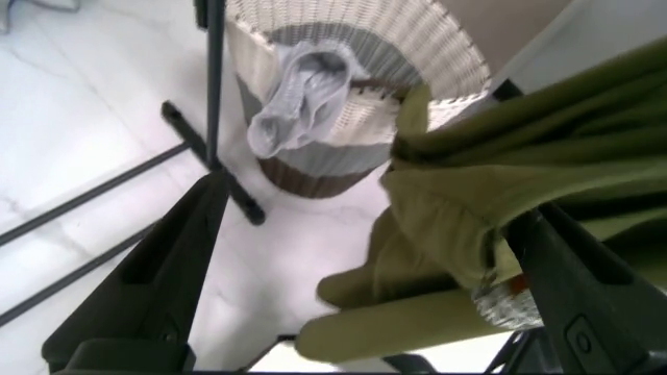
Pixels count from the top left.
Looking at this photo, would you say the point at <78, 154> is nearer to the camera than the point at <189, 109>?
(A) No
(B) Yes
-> B
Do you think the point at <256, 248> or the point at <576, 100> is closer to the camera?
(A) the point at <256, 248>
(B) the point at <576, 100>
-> B
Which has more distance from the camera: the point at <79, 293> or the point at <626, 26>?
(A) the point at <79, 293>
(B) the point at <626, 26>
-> B
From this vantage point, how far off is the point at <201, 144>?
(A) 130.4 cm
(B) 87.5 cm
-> B
